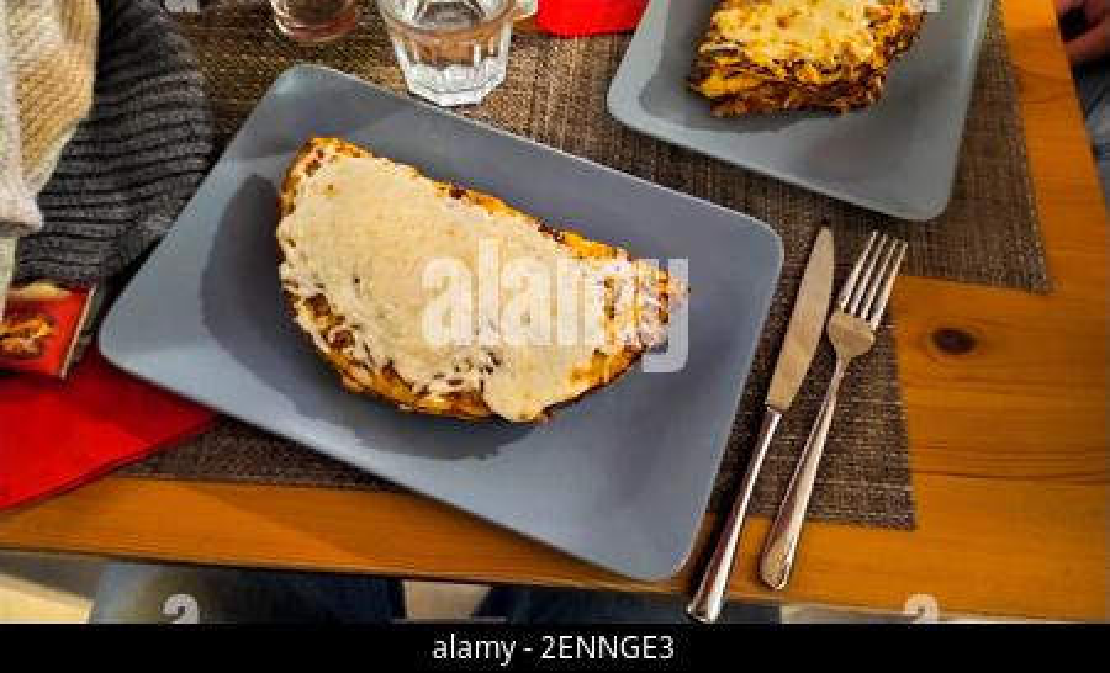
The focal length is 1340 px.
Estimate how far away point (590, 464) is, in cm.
66.6
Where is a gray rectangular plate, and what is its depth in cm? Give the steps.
Pixel: (487, 467)
Edges: (166, 240), (733, 412)
Span in the image = √((733 - 166)² + (412 - 240)²) = 593 px
Actual span ≈ 30.2 cm
Depth = focal length × actual span / span in the image = 1340 × 30.2 / 593 = 68.2 cm
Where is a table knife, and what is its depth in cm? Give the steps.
Pixel: (770, 420)
Edges: (701, 622), (830, 232)
Span in the image = √((830 - 701)² + (622 - 232)²) = 411 px
Actual span ≈ 21.6 cm
Depth = focal length × actual span / span in the image = 1340 × 21.6 / 411 = 70.4 cm
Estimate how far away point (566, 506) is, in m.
0.65
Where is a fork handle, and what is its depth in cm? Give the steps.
Pixel: (800, 494)
Edges: (768, 585), (842, 361)
Span in the image = √((842 - 768)² + (585 - 361)²) = 236 px
Actual span ≈ 11.6 cm
Depth = focal length × actual span / span in the image = 1340 × 11.6 / 236 = 65.9 cm
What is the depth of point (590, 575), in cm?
64.9
